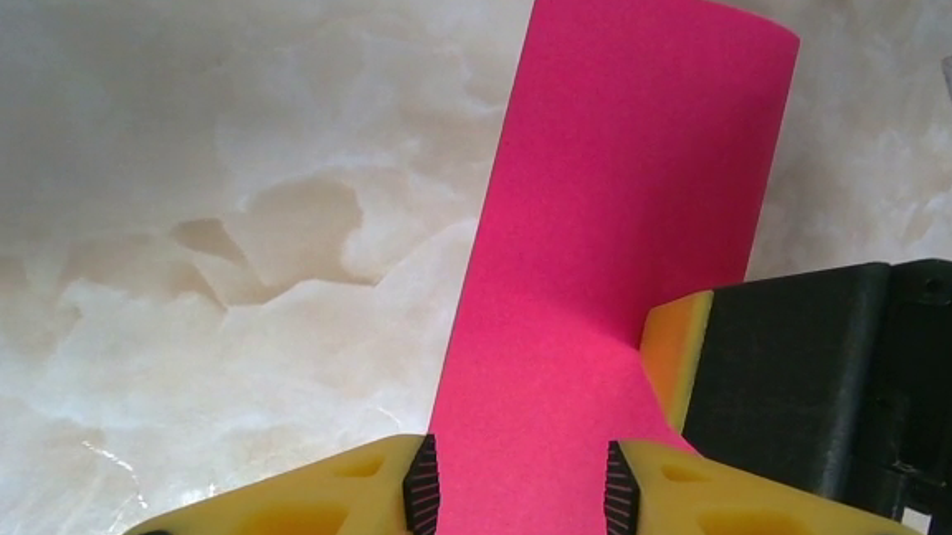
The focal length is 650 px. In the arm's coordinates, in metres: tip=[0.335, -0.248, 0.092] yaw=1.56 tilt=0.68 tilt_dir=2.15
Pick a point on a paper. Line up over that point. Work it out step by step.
Paper: pixel (645, 114)
Going straight down, the gripper lands at: (345, 345)
Offset right in the image ≈ 0.092 m
Offset up in the image ≈ 0.059 m
Image right, in the arm's axes = (cos(yaw), sin(yaw)) = (cos(1.56), sin(1.56)) = (0.011, 1.000)
Image up, in the arm's axes = (-sin(yaw), cos(yaw)) = (-1.000, 0.011)
Move = offset right × image right + offset up × image up = 0.092 × (0.011, 1.000) + 0.059 × (-1.000, 0.011) = (-0.058, 0.093) m
Target = tip + move = (0.335, -0.248) + (-0.058, 0.093) = (0.277, -0.155) m
Distance to move = √((-0.058)² + 0.093²) = 0.110 m
Lined up to begin with (within 0.02 m)? 0.110 ≥ 0.02, so no
